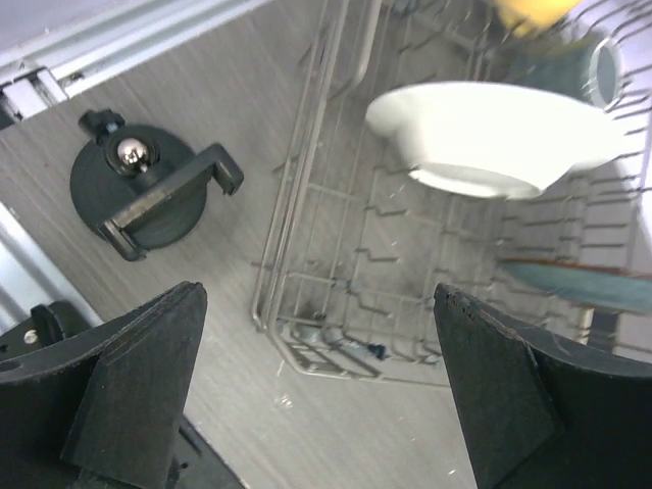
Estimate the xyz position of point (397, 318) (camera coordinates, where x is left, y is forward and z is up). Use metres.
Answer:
(-0.083, 0.468, -0.086)

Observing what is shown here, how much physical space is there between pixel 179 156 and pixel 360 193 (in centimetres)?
19.4

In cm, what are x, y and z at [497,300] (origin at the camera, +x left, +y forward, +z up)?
(-22.6, 52.5, -7.4)

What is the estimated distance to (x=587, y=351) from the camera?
8.7 centimetres

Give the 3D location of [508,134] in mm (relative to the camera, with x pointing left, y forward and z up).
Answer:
(-128, 280, 77)

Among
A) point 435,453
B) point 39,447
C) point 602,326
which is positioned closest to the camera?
point 39,447

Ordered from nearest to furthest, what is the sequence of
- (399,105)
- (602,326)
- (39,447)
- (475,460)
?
(39,447), (475,460), (399,105), (602,326)

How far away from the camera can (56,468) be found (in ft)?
0.232

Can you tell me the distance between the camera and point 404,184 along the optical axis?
0.473 metres

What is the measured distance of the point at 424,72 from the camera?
478mm

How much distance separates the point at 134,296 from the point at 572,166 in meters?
0.408

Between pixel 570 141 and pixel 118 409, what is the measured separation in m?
0.316

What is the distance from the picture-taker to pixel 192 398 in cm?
38.4

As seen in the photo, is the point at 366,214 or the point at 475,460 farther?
the point at 366,214

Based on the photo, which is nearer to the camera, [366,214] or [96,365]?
[96,365]

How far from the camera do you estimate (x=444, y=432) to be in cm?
49.5

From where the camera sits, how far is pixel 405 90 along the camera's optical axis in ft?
0.949

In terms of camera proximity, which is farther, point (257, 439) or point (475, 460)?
point (257, 439)

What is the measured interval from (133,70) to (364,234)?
0.280 m

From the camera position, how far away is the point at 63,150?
1.132ft

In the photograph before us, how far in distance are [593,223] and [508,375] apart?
2.058 feet

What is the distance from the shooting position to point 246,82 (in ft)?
1.331

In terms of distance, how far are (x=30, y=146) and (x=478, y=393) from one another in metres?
0.389
